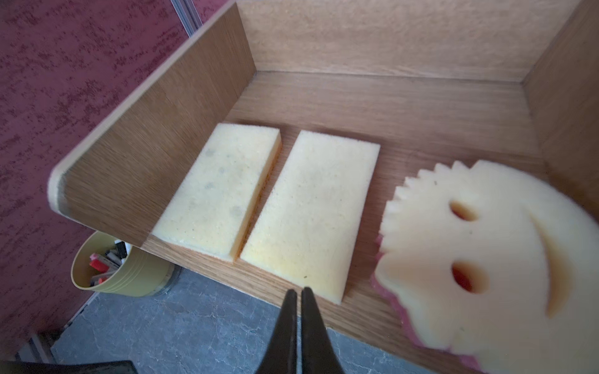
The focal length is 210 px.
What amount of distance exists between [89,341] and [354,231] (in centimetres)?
65.6

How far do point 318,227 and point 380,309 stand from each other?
0.199 feet

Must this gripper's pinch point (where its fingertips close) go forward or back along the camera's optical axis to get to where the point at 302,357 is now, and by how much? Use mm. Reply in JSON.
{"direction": "back", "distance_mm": 32}

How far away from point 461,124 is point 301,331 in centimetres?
21.8

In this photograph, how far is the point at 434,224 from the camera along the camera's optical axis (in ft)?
0.370

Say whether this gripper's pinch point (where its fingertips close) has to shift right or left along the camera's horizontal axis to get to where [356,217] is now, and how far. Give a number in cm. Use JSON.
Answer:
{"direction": "right", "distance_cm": 4.3}

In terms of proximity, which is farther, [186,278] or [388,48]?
[186,278]

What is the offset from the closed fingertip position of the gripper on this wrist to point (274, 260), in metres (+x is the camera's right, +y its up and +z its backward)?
(-0.013, 0.003, -0.044)

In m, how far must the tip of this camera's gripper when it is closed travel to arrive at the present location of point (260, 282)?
0.065

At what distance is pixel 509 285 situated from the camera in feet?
0.311

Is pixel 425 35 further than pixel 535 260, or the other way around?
pixel 425 35

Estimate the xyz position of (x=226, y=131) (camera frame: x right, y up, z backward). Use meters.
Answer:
(-0.069, 0.048, -0.210)

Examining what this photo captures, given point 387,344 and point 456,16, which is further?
point 456,16

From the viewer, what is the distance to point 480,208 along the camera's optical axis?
114mm

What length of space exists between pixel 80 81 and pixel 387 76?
1.844 ft

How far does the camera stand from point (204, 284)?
482 mm

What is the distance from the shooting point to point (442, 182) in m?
0.125

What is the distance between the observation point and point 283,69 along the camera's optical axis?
0.285 metres

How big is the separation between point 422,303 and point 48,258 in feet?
2.332

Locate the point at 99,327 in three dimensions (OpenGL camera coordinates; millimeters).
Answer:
(-440, -307, -470)

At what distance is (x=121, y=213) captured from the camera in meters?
0.165

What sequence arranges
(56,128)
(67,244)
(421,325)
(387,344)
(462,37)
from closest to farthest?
1. (421,325)
2. (387,344)
3. (462,37)
4. (56,128)
5. (67,244)

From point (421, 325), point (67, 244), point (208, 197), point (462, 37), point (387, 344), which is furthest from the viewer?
point (67, 244)

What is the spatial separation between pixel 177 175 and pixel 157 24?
0.486 metres

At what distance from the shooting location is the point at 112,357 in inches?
17.11

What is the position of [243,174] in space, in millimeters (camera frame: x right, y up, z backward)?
(-44, 6, -178)

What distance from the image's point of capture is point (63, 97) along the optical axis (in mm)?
400
